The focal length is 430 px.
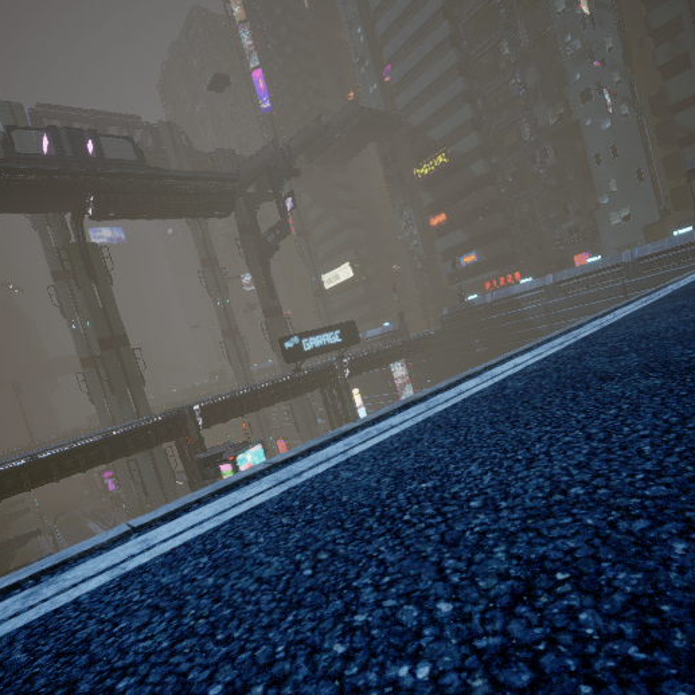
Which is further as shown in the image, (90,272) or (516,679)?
(90,272)

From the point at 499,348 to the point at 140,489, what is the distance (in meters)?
39.4

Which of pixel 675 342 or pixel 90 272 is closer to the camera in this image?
pixel 675 342

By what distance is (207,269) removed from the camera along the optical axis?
178 ft

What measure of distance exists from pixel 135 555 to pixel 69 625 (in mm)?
685

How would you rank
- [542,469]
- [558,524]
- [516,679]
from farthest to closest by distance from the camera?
[542,469], [558,524], [516,679]

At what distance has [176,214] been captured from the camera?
38.3 m

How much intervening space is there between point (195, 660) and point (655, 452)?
2138 millimetres

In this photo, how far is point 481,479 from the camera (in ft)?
7.42

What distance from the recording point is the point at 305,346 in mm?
33319

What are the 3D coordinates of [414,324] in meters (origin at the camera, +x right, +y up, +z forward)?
(11.83, 3.77, 75.13)

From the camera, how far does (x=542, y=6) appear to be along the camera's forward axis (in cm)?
4374

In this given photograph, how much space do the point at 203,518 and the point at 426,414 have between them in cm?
230

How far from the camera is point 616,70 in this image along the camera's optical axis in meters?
40.1

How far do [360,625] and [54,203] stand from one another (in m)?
40.4

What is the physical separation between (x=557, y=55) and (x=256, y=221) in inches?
1341

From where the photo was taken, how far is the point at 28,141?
45155mm

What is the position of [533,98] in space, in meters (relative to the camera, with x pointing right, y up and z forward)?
(19.35, 25.67, 45.81)

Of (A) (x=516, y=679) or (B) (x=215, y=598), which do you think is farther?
(B) (x=215, y=598)

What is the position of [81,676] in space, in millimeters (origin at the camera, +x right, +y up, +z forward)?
(-967, -1201, 1522)

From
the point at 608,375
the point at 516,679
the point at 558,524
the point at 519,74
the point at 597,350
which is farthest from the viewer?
the point at 519,74

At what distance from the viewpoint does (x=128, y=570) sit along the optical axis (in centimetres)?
242

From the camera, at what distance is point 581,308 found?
112ft
